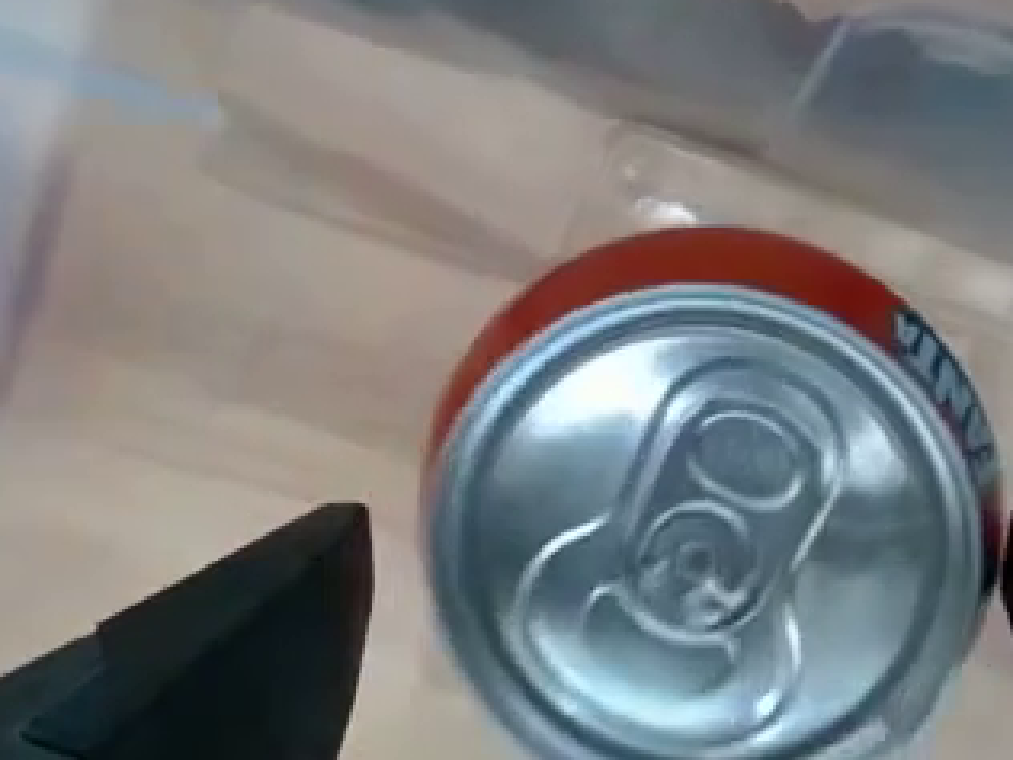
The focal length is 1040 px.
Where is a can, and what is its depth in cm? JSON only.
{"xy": [716, 495], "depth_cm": 9.8}
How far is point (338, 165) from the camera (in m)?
0.232
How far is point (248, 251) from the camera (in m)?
0.237
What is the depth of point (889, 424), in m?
0.096
